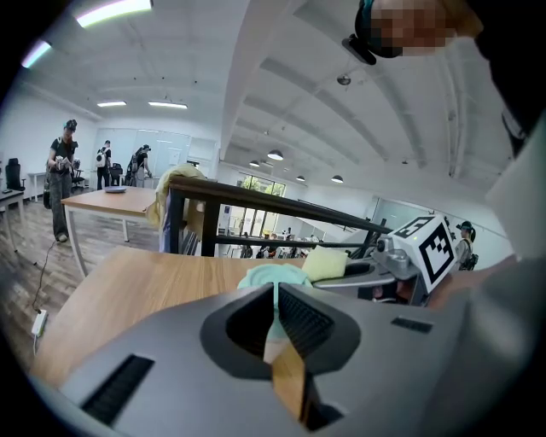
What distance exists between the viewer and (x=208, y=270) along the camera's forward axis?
36.1cm

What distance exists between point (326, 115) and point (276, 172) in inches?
147.54

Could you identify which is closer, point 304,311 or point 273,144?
point 304,311

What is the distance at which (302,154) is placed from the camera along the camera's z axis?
537.8cm

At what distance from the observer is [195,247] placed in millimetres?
1244

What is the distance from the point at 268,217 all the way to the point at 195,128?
494.6cm

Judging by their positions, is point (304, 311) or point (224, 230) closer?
point (304, 311)

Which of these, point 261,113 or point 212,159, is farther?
point 212,159

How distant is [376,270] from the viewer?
131mm

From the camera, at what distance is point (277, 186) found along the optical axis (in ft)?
21.370

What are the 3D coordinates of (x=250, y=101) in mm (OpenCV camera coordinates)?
(-620, -3291, 2822)

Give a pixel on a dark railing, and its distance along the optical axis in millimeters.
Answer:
[255, 201], 537 millimeters

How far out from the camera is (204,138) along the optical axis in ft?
12.024

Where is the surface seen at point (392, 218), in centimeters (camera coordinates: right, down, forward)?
(488.2, -0.2, 411.6)

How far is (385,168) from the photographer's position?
3.982m

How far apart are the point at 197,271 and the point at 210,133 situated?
4.883m

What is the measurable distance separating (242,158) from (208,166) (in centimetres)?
203.9

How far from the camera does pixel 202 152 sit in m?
3.882
